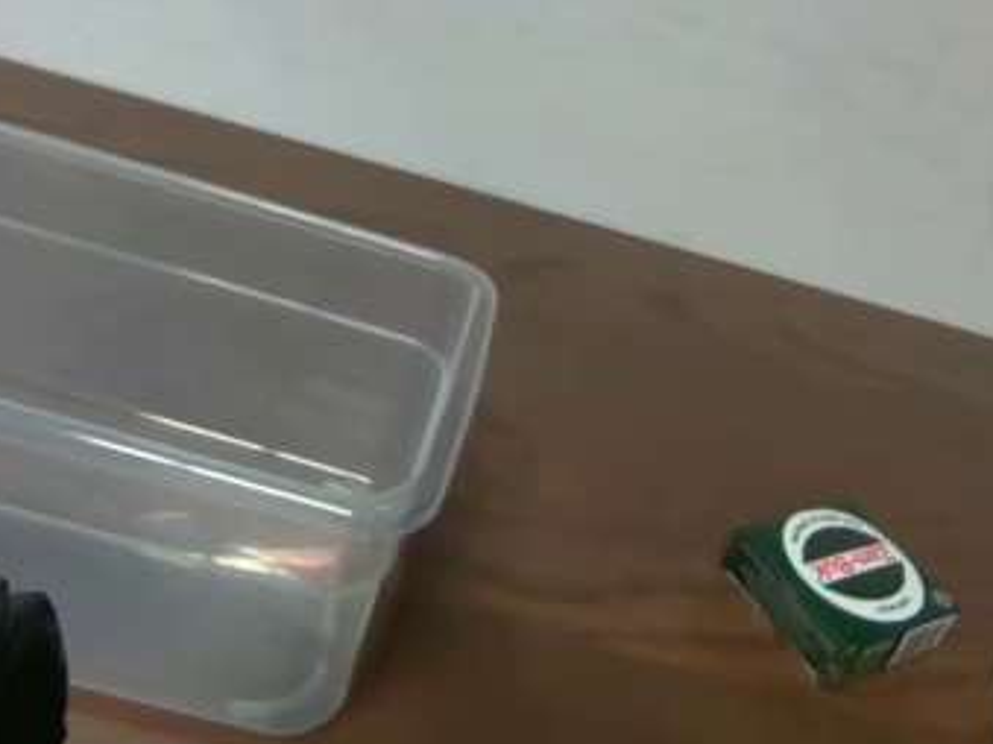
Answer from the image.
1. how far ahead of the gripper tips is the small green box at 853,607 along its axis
194 mm
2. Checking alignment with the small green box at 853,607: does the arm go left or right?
right
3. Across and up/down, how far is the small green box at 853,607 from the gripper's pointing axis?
right 113 mm, then down 158 mm
